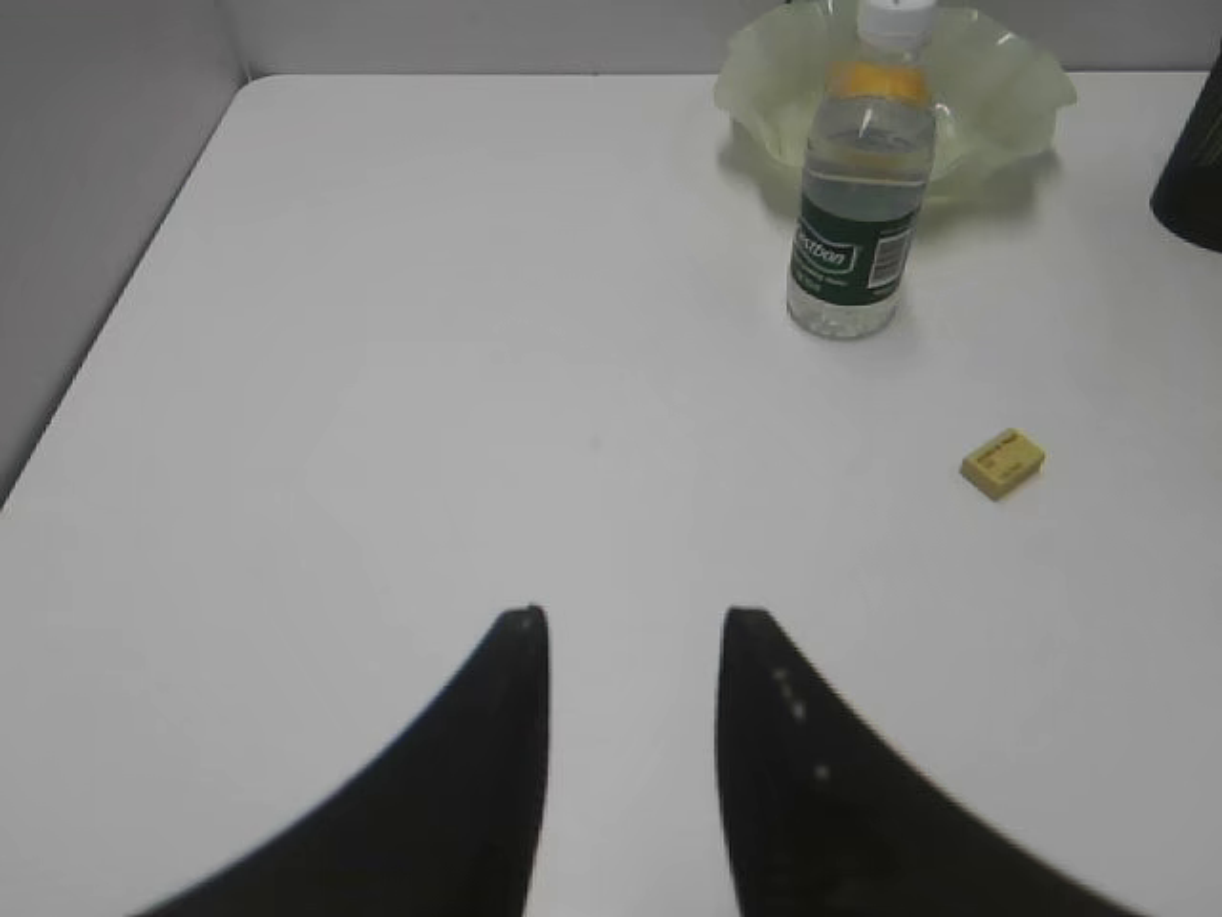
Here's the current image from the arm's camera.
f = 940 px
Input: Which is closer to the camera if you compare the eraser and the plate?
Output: The eraser, I think.
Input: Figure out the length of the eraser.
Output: That's around 36 mm.
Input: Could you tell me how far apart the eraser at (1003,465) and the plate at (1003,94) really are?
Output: Somewhere around 300 mm.
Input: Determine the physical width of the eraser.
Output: I'd say 24 mm.
